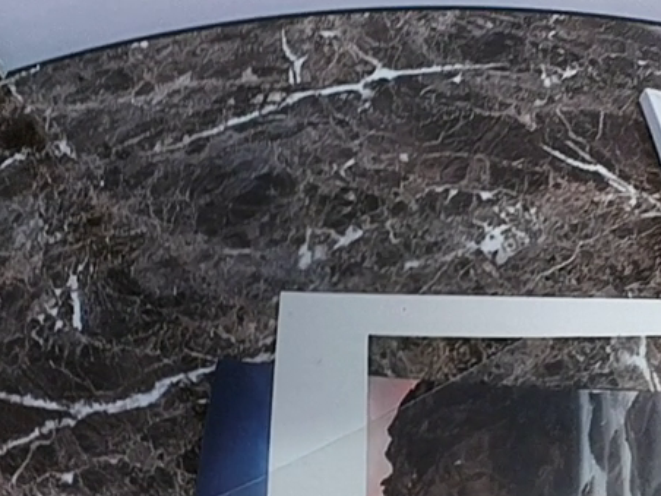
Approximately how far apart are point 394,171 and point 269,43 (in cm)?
16.7

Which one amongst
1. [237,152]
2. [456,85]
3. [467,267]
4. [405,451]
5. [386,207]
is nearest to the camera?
[405,451]

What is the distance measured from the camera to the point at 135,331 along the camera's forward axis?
0.28 metres

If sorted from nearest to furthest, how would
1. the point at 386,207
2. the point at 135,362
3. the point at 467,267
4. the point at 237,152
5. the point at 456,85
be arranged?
the point at 135,362 < the point at 467,267 < the point at 386,207 < the point at 237,152 < the point at 456,85

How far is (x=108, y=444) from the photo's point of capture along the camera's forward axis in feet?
0.80

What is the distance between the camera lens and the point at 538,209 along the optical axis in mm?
310

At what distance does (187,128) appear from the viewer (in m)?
0.35

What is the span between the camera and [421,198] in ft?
1.04

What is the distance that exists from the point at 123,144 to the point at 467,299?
26.4 cm

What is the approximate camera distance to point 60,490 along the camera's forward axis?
0.757ft

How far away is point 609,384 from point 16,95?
1.691 ft

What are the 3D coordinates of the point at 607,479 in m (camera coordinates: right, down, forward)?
(0.151, 0.125, 0.224)

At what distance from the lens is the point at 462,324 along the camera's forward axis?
274mm

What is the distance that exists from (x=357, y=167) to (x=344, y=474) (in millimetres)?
191

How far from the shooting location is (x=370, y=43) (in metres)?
0.39

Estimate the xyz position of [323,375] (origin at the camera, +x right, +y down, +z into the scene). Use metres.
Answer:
(-0.004, 0.067, 0.261)

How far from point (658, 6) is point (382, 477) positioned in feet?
1.83

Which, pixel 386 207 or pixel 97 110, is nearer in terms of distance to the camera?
pixel 386 207

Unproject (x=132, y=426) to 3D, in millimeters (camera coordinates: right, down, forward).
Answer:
(-110, 96, 250)

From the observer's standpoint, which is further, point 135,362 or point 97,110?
point 97,110

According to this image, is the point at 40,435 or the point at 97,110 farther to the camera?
the point at 97,110

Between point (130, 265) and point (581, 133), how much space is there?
1.091ft

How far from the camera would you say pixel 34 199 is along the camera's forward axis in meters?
0.33
